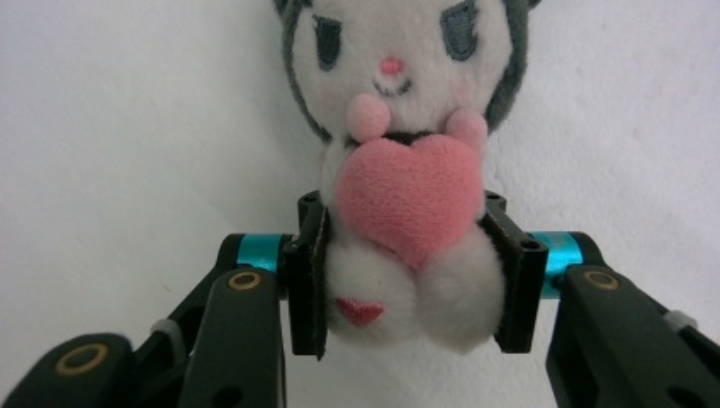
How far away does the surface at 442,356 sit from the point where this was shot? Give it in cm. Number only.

13.1

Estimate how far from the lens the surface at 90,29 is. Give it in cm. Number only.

13.8

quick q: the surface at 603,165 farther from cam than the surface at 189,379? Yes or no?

Yes.

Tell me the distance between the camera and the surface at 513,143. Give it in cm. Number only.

13.7

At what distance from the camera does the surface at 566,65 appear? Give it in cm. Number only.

14.0

